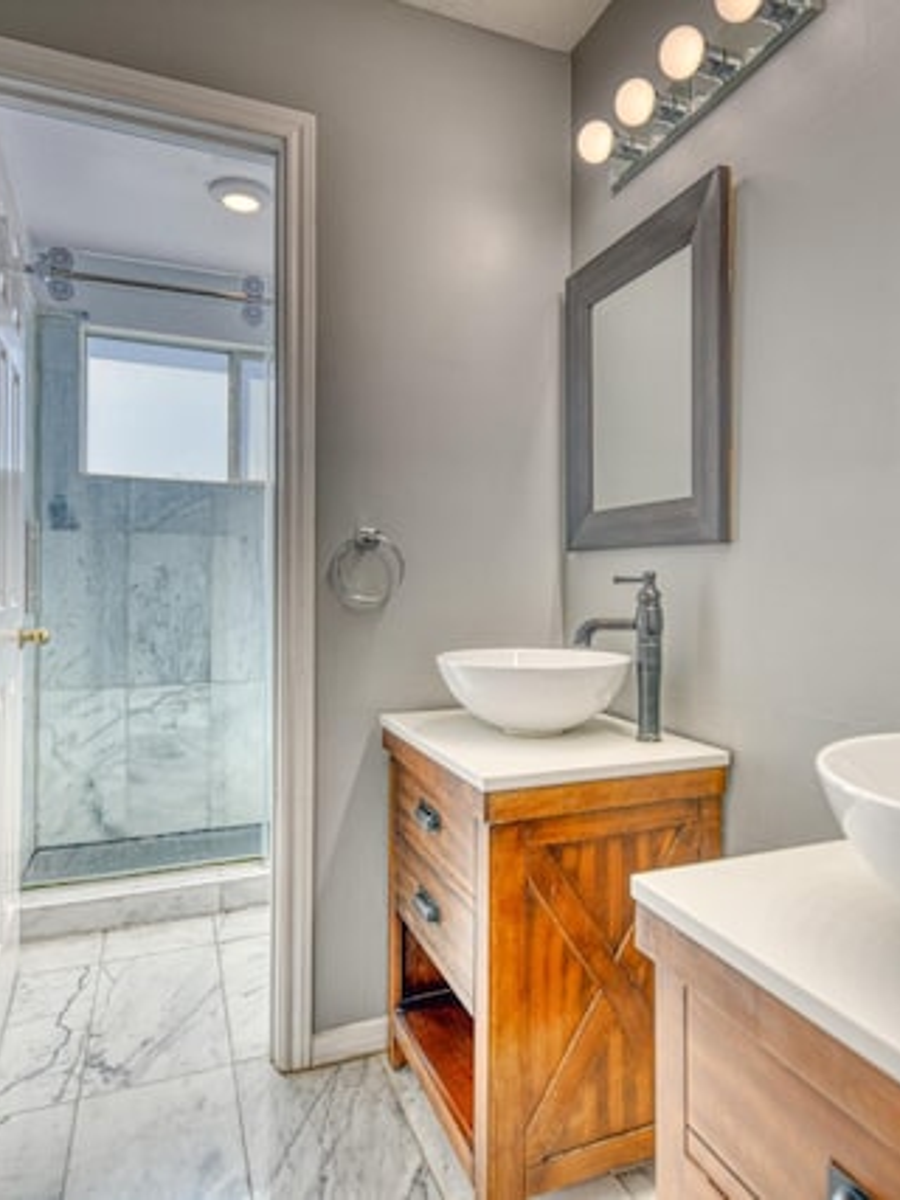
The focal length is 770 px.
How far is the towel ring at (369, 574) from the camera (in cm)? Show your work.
Opposite edges: (365, 526), (364, 612)
Real size ~ 20.5 cm
Size in the image = sqrt((365 - 364)**2 + (612 - 526)**2) = 86 px
Depth = focal length * real size / size in the image = 770 * 20.5 / 86 = 183.5 cm
